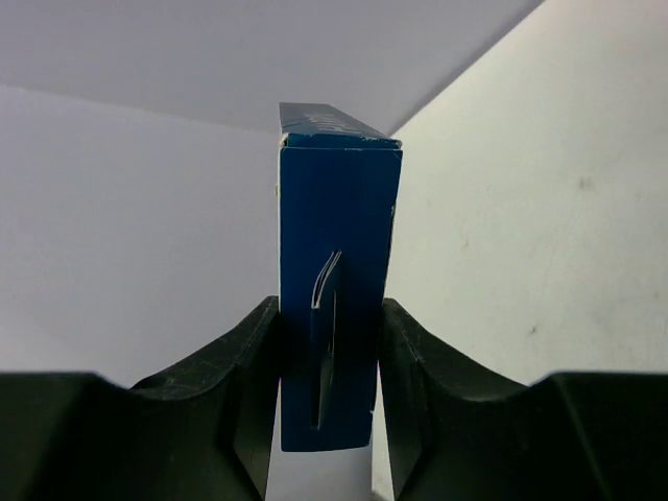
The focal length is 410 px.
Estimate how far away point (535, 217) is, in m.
0.48
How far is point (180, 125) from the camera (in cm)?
82.0
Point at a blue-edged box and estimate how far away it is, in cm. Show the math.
Position in the image: (339, 167)
Edge pixels: (280, 277), (385, 278)
Apparent size = √((385 - 280)² + (278 - 277)²) = 105 px
True size ≈ 3.1 cm
Distance from the camera = focal length · true size / apparent size = 410 · 3.1 / 105 = 12.1 cm
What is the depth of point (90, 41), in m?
0.62
